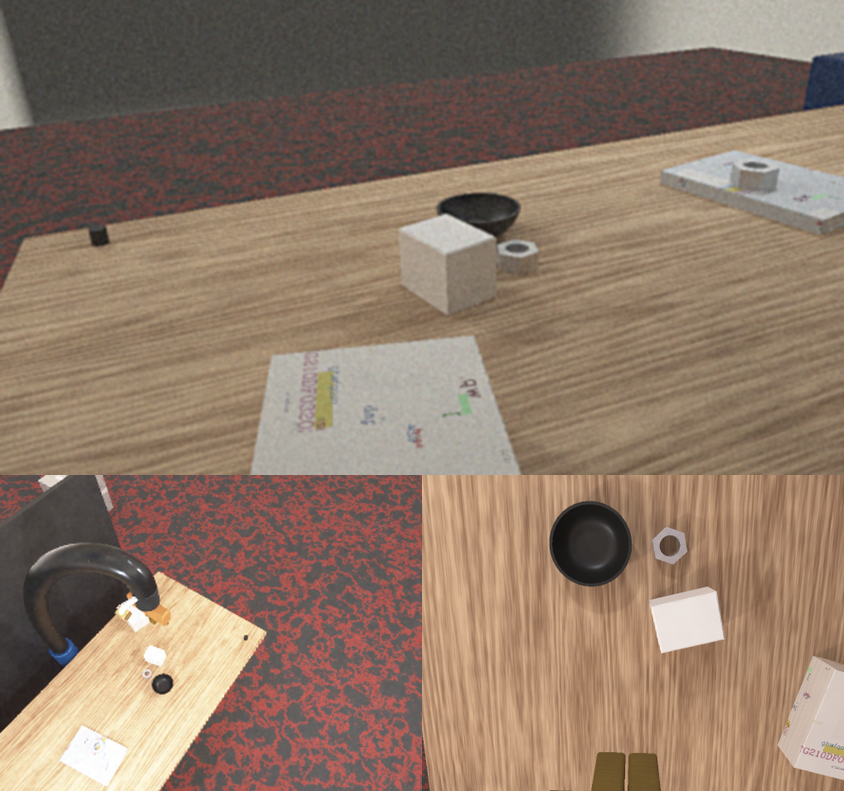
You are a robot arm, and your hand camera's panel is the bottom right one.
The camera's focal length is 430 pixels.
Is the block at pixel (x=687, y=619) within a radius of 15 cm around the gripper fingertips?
no
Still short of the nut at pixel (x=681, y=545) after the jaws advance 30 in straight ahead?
no
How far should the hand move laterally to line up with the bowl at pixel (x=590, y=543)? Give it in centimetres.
Roughly 4 cm to the left.
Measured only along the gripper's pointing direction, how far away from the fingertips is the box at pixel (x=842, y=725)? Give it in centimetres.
Approximately 28 cm.
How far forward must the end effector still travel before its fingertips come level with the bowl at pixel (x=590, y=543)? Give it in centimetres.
33 cm more.
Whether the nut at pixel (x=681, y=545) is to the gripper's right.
yes
